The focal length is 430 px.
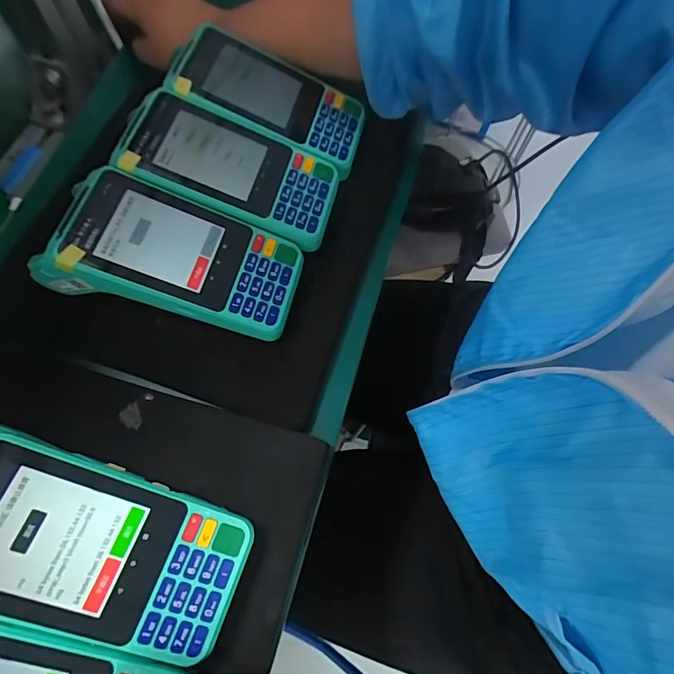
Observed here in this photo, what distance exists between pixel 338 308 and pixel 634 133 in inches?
7.91

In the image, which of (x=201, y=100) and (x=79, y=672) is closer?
(x=79, y=672)

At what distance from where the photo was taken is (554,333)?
220 mm

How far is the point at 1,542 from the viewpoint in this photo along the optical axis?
0.201 m

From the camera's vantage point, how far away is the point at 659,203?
0.200 metres

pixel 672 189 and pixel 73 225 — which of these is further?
pixel 73 225

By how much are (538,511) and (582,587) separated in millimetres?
31

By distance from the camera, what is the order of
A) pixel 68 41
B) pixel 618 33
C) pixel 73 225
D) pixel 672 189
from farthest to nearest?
pixel 68 41 → pixel 73 225 → pixel 618 33 → pixel 672 189

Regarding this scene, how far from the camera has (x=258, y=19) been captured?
0.355 meters

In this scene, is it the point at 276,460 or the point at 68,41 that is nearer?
the point at 276,460

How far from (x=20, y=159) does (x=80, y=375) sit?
0.710ft

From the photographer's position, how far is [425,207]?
0.652 m

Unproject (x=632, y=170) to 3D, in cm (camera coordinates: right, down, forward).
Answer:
(14.2, -8.0, 20.5)

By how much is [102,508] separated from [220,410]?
86 millimetres

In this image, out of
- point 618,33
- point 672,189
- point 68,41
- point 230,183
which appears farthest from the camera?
point 68,41

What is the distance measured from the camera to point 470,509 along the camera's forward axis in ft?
0.772

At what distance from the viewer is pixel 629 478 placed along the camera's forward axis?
0.525ft

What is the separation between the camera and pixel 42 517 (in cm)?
20.9

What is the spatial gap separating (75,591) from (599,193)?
326 millimetres

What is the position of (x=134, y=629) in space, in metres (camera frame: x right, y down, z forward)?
(-0.099, 0.143, 0.209)

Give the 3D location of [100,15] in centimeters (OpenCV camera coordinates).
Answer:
(-20.5, -27.9, 36.9)

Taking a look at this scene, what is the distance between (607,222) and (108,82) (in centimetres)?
43.0

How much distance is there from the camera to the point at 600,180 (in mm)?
216
